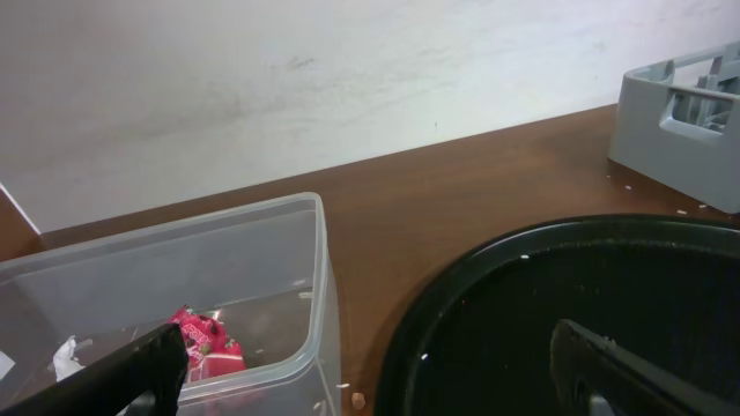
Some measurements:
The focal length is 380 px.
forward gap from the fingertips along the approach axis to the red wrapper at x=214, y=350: 0.16 metres
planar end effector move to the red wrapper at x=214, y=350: left 0.13 metres and down 0.17 metres
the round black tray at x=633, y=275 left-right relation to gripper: right
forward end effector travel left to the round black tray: 0.18 metres
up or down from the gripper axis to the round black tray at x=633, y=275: down
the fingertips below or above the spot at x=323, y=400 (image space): above
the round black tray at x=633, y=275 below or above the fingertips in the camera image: above
